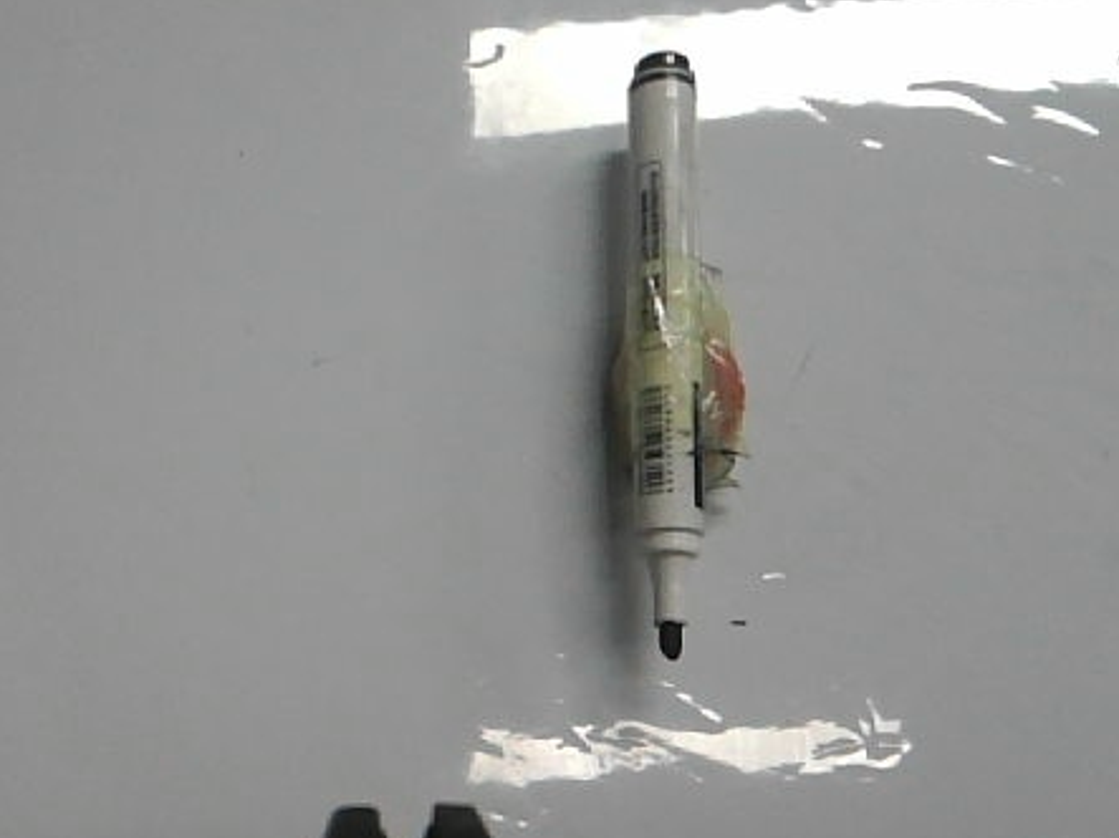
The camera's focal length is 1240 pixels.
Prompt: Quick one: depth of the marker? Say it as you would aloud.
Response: ten inches

